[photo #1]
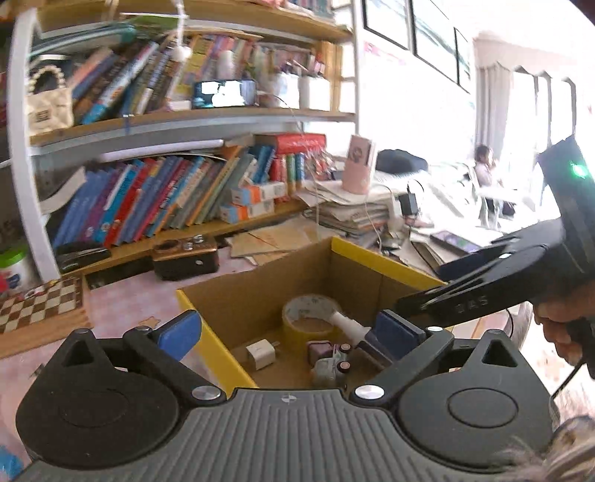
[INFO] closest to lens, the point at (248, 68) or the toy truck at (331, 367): toy truck at (331, 367)
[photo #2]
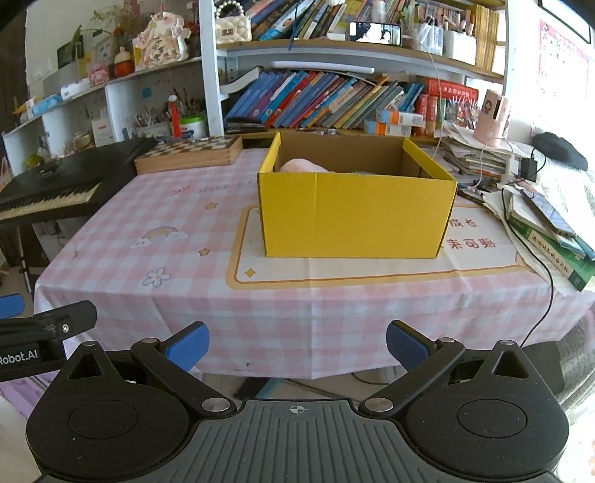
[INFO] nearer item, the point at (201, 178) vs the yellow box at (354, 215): yellow box at (354, 215)
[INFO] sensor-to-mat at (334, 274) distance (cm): 34
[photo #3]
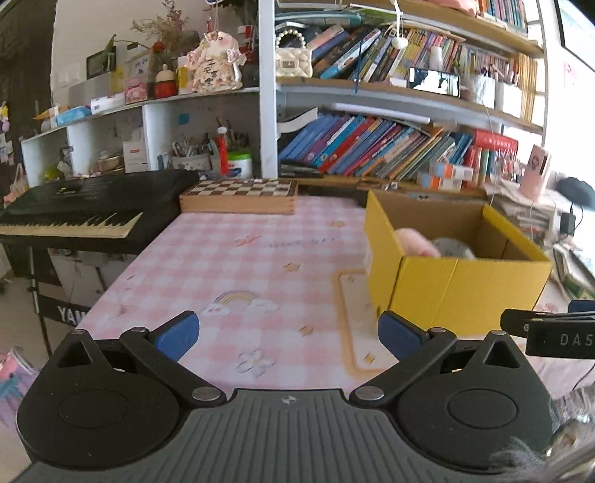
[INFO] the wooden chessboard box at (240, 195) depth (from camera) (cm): 63
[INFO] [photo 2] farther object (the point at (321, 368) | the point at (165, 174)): point at (165, 174)
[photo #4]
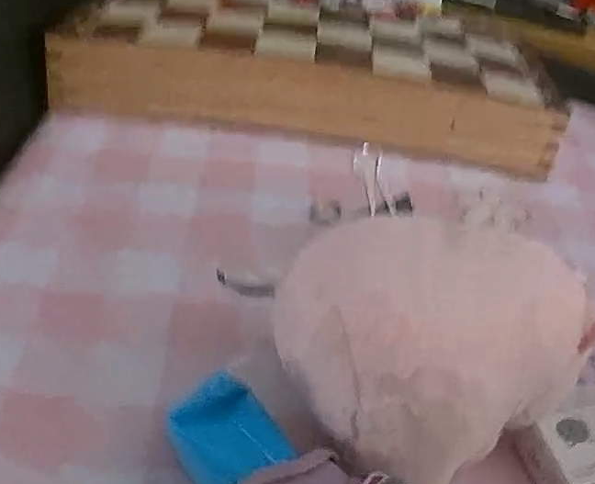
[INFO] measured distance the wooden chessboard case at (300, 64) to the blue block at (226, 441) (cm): 22
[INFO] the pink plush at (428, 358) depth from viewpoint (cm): 17
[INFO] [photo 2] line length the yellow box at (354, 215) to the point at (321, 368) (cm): 23
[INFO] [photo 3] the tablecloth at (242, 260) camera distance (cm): 47
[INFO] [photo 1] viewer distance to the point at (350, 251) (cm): 38
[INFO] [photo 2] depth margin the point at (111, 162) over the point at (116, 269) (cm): 31
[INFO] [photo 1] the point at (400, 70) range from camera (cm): 136
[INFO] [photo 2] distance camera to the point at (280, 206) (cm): 31
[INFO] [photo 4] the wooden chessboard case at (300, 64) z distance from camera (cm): 35
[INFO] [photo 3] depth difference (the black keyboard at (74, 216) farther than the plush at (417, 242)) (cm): 30
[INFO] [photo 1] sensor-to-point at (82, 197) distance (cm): 48
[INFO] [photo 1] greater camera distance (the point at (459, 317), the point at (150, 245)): point at (150, 245)
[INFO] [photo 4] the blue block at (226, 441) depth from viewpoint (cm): 18
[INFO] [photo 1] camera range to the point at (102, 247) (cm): 52
